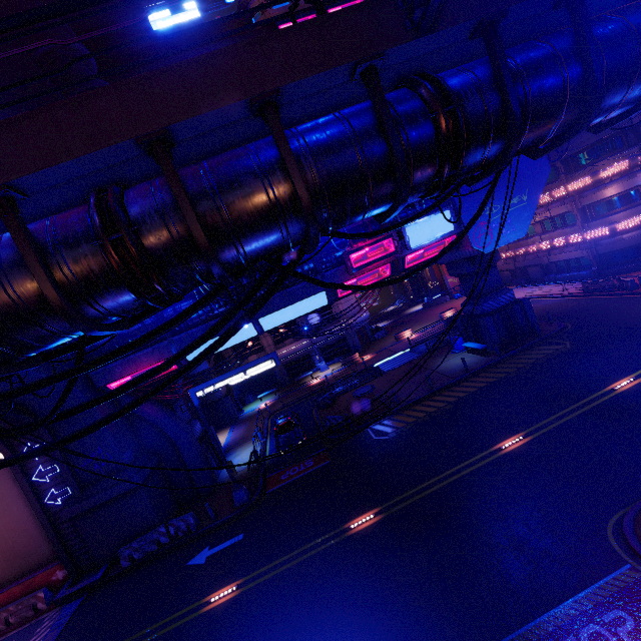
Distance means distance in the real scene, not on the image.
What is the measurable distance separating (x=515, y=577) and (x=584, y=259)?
111 ft

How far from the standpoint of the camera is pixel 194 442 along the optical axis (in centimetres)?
2164

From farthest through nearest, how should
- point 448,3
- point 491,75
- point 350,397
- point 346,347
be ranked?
point 346,347 → point 350,397 → point 491,75 → point 448,3

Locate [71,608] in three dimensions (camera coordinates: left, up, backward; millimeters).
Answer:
(12364, -14305, -15922)

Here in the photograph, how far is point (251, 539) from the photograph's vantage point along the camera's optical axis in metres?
15.4

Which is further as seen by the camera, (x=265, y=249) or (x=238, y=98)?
(x=265, y=249)

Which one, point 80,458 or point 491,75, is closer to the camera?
point 491,75

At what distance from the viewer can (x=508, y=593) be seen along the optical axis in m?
8.84

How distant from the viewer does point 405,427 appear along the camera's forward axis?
768 inches

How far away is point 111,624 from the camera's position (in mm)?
13867

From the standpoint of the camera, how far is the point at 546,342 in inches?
893

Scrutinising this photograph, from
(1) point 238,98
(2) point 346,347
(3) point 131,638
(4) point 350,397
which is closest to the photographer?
(1) point 238,98

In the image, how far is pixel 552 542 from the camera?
964 cm

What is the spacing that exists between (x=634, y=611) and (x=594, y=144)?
111 ft

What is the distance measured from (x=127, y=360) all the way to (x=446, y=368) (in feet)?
72.5

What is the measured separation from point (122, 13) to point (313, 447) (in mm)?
79967

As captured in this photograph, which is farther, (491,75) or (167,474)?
(167,474)

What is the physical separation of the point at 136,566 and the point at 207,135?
21734 millimetres

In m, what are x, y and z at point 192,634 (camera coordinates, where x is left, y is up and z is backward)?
(4.67, -11.48, -11.72)

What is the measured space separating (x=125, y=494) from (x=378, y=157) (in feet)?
70.9

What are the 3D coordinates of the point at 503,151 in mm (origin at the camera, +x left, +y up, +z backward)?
(-2979, 2750, -5223)

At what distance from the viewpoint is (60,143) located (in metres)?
3.81

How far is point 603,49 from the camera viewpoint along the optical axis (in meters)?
5.09
